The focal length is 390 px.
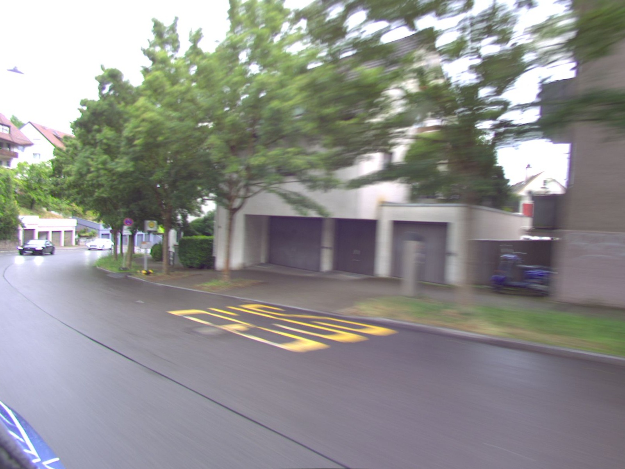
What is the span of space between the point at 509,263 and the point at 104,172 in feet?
46.8

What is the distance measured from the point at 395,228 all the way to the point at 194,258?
41.6 feet

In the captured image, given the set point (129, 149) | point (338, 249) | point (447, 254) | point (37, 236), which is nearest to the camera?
point (447, 254)

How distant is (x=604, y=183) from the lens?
879cm

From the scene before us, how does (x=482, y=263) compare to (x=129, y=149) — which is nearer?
(x=482, y=263)

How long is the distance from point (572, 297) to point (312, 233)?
1100cm

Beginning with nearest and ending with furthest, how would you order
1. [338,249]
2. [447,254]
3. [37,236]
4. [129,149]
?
[447,254]
[129,149]
[338,249]
[37,236]

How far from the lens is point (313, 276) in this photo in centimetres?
1645

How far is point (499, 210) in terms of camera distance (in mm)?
15636

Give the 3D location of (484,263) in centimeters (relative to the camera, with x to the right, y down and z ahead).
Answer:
(547, 90, 1214)

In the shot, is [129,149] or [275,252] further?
[275,252]

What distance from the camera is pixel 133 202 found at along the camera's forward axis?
68.8 ft

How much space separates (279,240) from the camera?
778 inches

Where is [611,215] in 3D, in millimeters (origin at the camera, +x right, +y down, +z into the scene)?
(6885, -432, 8682)

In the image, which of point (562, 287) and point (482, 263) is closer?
point (562, 287)

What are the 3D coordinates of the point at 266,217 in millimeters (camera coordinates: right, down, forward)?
(-2125, -757, 18100)

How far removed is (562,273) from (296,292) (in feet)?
24.8

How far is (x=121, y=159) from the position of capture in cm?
1760

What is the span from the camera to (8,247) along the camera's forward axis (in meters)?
45.7

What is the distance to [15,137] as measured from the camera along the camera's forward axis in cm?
6532

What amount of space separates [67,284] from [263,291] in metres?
8.47

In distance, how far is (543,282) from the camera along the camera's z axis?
10.1m

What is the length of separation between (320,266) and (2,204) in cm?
4017
